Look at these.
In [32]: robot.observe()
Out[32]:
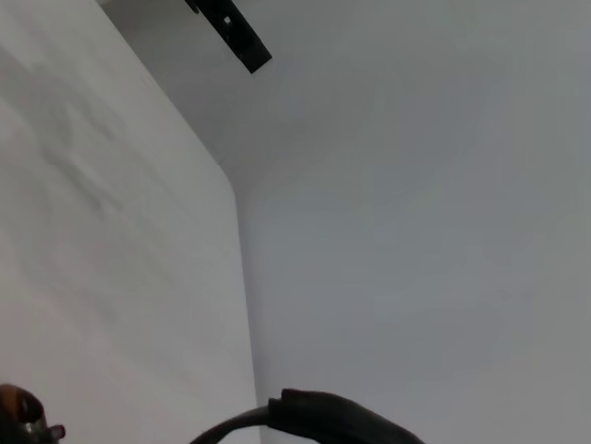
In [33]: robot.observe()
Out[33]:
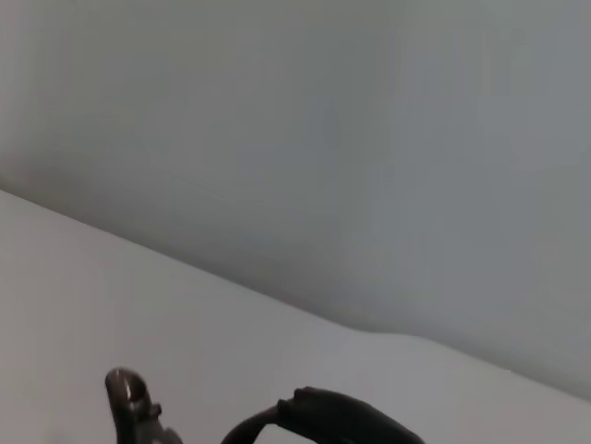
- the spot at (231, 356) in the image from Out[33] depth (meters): 0.40
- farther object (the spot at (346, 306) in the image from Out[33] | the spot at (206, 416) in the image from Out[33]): spot at (346, 306) in the image from Out[33]
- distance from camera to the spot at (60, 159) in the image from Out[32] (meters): 0.43
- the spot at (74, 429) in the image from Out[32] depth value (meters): 0.33
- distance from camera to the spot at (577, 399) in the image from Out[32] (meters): 0.46
